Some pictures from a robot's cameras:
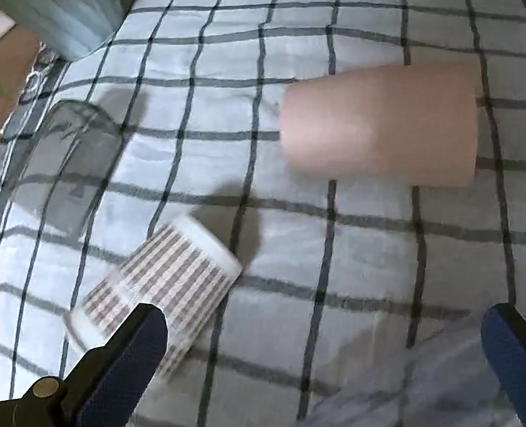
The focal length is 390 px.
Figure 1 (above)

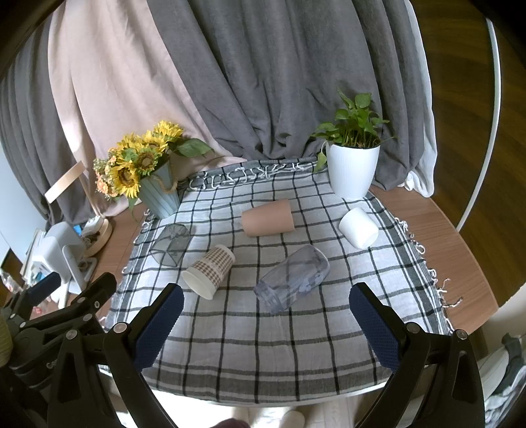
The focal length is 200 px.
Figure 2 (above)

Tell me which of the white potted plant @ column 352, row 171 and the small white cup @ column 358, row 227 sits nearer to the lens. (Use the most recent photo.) the small white cup
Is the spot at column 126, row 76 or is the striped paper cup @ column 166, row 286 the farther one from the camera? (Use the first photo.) the spot at column 126, row 76
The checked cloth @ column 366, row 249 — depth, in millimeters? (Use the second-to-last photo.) 227 mm
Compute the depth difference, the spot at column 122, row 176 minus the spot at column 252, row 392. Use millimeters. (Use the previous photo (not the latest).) 82 mm
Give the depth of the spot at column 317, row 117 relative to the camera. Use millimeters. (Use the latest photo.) 564 mm
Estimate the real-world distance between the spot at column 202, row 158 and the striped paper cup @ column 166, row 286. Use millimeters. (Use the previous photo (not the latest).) 119 mm
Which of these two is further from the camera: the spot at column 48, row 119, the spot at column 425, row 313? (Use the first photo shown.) the spot at column 48, row 119
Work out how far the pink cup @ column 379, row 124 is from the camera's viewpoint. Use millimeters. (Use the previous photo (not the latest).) 190 mm
